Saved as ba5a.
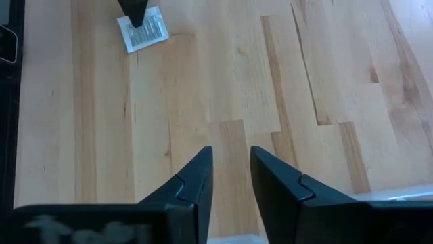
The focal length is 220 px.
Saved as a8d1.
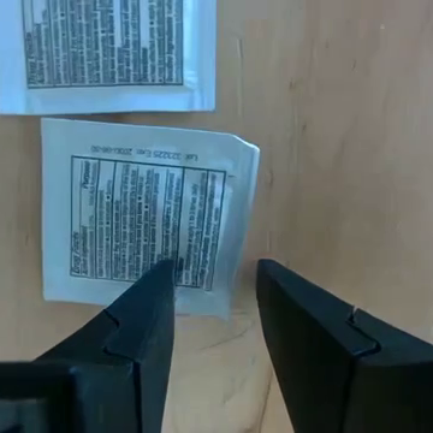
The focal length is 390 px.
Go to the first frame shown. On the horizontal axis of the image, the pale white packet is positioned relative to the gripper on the left.
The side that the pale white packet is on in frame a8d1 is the left.
